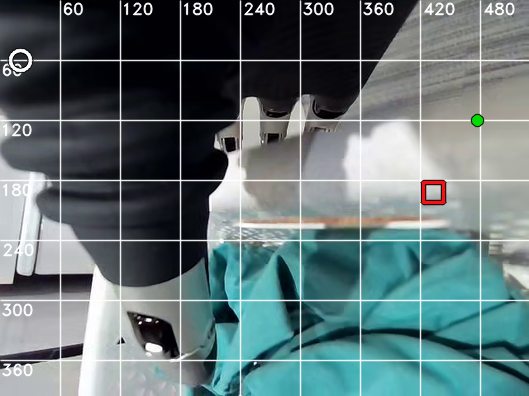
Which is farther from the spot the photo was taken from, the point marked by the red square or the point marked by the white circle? Out of the point marked by the red square and the point marked by the white circle, the one further from the camera is the point marked by the red square.
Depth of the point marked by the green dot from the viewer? The point marked by the green dot is at a depth of 6.8 cm.
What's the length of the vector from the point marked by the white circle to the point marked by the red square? In the real scene, the point marked by the white circle and the point marked by the red square are separated by 9.8 cm, point to point.
